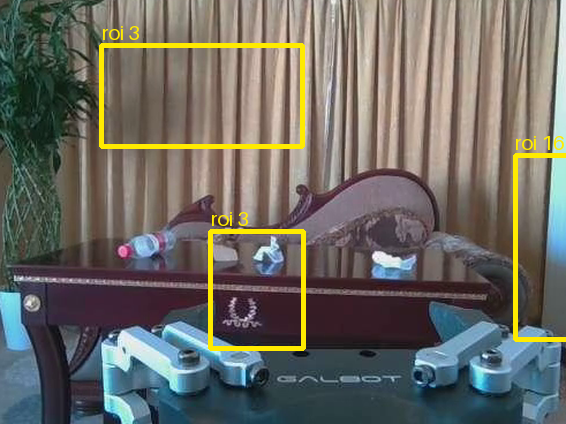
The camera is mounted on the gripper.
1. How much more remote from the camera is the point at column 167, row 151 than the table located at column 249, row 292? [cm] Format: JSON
{"estimate_cm": 219}
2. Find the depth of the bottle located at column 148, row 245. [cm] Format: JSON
{"estimate_cm": 125}
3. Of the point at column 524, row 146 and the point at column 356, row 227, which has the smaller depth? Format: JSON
{"estimate": "point at column 356, row 227"}
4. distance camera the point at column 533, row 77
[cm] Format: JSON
{"estimate_cm": 308}
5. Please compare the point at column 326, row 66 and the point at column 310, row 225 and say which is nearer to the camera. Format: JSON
{"estimate": "point at column 310, row 225"}
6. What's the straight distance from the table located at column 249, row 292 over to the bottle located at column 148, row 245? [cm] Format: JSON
{"estimate_cm": 34}
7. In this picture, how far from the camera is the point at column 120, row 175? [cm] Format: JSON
{"estimate_cm": 334}
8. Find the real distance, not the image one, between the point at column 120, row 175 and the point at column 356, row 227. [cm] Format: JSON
{"estimate_cm": 186}
